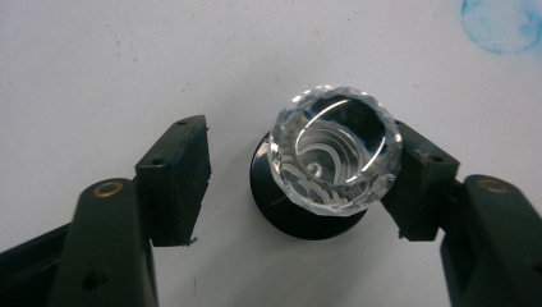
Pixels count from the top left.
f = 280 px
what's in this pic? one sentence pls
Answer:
A clear, faceted, round object with a black base sits on a white surface between two gripper fingers, with a faint blue mark at the top right.
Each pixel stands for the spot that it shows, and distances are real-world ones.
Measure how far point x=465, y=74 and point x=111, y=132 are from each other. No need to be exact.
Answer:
19 cm.
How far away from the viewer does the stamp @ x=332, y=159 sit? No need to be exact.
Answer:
9 cm.
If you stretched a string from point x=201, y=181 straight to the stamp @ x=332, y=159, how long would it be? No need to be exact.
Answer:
5 cm.
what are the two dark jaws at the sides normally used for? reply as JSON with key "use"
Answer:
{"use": "gripping and holding objects"}
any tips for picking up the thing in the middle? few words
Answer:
Grip gently, avoid scratching it
